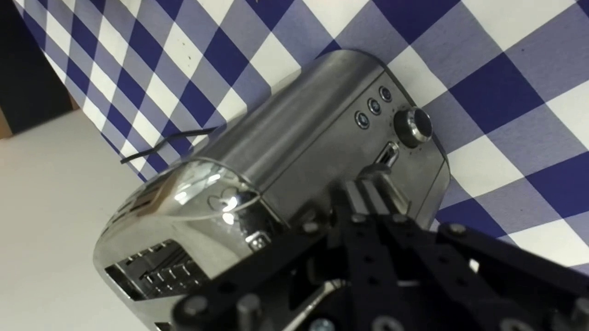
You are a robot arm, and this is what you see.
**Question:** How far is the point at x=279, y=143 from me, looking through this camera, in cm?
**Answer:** around 17.8 cm

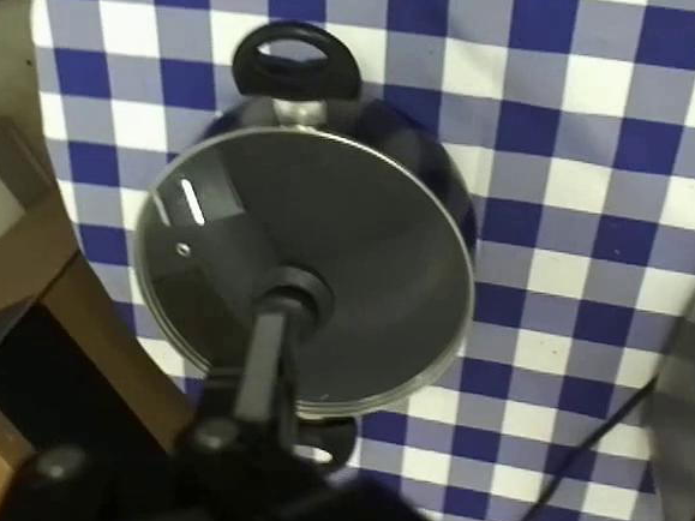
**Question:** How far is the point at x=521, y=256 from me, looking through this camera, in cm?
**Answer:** around 72.6 cm

